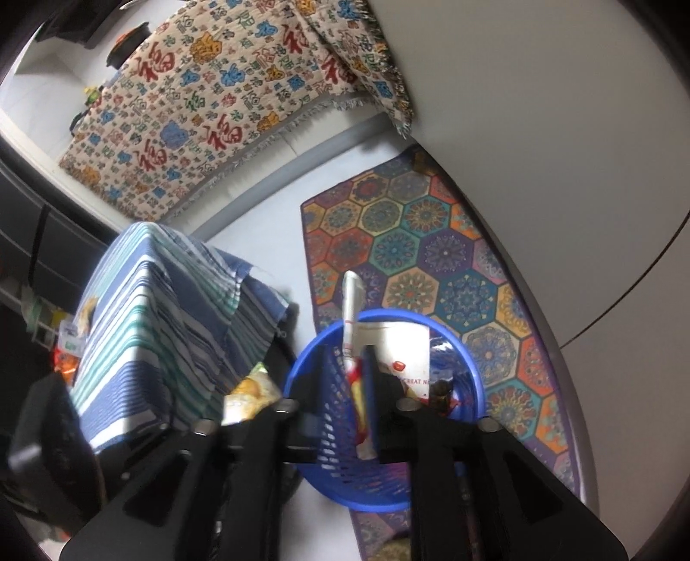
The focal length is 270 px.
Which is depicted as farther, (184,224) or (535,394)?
(184,224)

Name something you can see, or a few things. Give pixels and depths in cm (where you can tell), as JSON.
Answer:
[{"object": "basket", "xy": [466, 360], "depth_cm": 25.4}, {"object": "hexagon-patterned rug", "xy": [432, 242], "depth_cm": 61.2}, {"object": "white packet", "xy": [405, 358]}]

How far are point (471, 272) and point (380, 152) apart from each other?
0.551m

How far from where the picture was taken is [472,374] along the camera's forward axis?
0.246 meters

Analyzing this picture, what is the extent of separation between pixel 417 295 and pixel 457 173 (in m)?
0.283

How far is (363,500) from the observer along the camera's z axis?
236 millimetres

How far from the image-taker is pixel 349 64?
46.9 cm

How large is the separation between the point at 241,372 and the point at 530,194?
516 mm

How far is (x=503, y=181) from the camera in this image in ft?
1.035

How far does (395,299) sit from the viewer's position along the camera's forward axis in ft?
1.946

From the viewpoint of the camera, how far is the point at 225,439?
6.5 cm

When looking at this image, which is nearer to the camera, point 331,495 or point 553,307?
point 331,495

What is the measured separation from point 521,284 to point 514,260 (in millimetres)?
78

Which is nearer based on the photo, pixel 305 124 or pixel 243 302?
pixel 243 302

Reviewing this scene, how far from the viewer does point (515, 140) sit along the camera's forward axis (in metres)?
0.224

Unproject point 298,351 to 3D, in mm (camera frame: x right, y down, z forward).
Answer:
(-108, 163, 644)

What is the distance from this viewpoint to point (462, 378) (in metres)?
0.354

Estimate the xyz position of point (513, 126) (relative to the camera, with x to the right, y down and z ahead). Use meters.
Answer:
(0.193, -0.179, 0.211)
